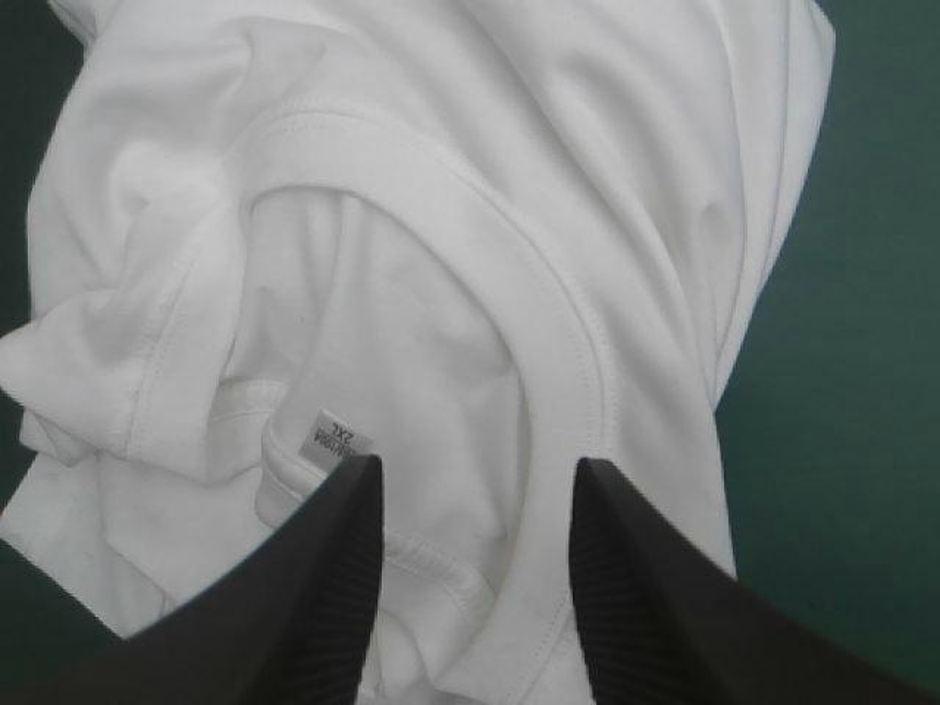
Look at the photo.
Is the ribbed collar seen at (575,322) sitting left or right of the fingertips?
Pretty sure it's right.

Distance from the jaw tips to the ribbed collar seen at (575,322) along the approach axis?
0.060 metres more.

